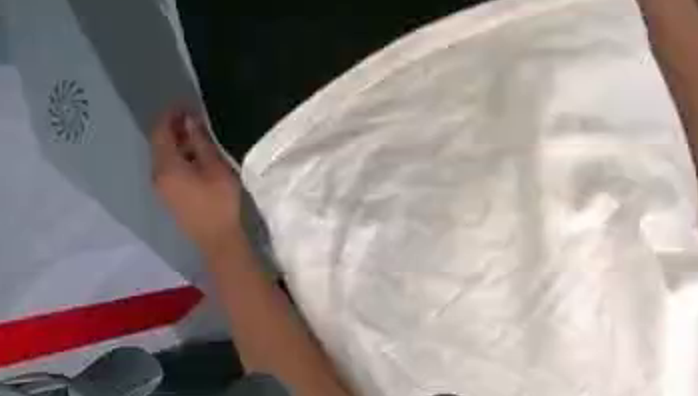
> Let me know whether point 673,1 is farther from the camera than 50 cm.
Yep.
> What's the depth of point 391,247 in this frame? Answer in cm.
Approx. 74.7 cm.
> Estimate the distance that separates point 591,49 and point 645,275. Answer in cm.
Approx. 19.8 cm.
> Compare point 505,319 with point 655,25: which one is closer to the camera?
Point 505,319.
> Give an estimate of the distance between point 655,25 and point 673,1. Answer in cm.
Approx. 3.0 cm.
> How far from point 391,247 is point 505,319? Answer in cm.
Approx. 11.0 cm.
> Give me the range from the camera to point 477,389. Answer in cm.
Approx. 71.7 cm.
